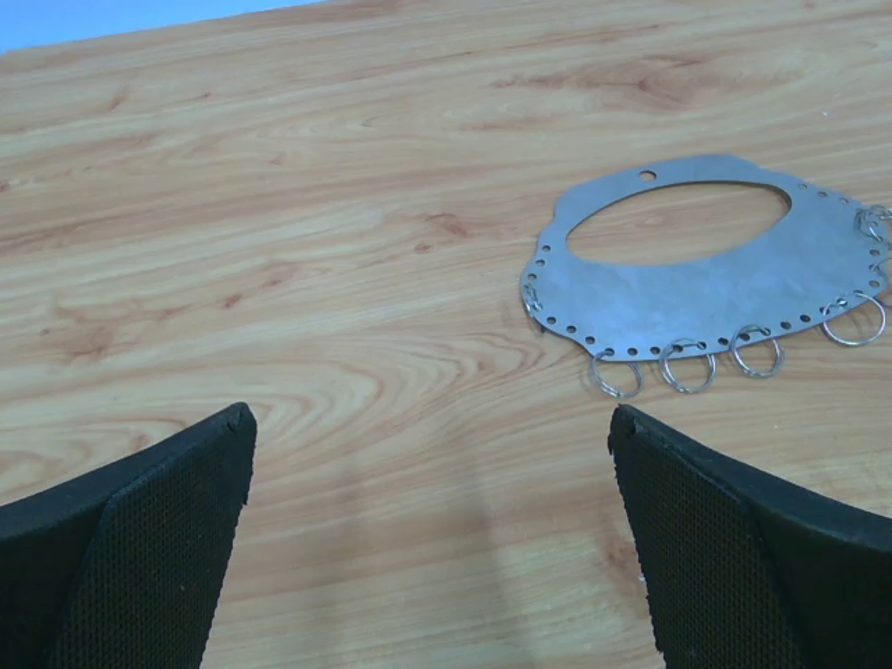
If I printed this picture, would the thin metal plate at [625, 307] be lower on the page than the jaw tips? Nope
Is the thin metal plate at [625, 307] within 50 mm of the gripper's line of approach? Nope
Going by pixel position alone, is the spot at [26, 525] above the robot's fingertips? Nope
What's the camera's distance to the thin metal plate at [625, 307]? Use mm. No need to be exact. 269
